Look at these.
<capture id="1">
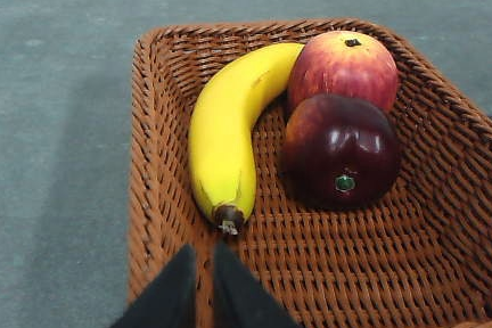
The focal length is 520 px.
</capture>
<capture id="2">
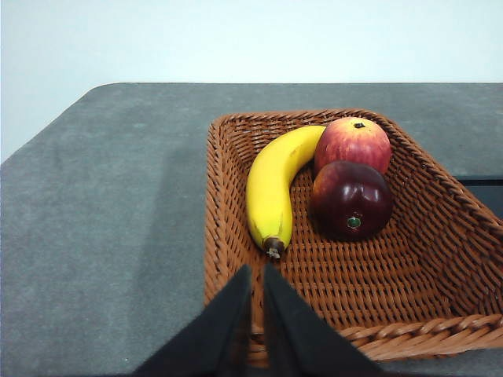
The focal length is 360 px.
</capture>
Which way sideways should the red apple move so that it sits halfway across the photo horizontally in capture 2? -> Left.
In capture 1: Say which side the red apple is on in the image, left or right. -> Right.
